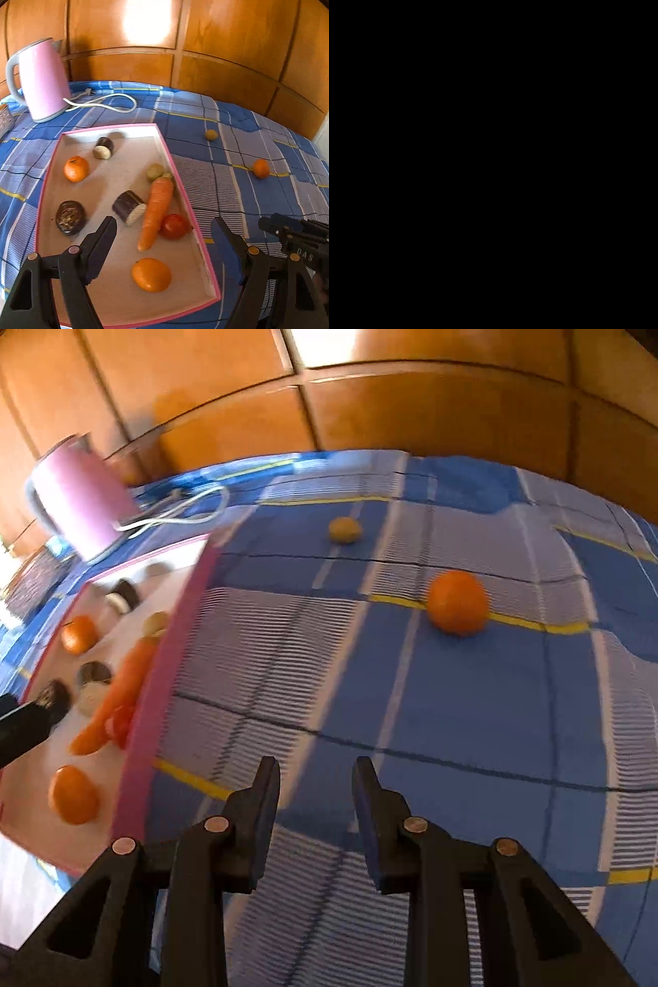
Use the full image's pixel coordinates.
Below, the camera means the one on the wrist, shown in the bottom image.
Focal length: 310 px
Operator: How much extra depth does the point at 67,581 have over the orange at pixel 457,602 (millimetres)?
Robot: Around 265 mm
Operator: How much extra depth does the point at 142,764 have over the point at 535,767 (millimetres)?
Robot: Around 23 mm
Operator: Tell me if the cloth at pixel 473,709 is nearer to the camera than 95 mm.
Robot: No
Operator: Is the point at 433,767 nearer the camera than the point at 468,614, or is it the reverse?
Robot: The point at 433,767
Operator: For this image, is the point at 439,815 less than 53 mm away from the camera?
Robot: No
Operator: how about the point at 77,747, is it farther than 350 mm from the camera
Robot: No
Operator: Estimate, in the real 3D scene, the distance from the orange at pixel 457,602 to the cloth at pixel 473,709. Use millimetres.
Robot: Around 62 mm
